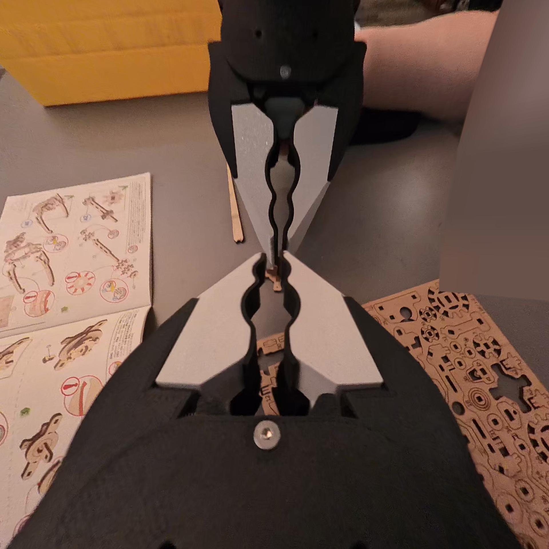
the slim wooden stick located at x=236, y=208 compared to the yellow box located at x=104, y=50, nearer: the slim wooden stick
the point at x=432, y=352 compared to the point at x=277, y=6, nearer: the point at x=277, y=6
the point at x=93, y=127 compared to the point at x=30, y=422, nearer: the point at x=30, y=422
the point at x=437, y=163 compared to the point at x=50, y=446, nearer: the point at x=50, y=446
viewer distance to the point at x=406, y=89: 25.0 cm
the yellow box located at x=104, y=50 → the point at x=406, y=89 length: 34.2 cm
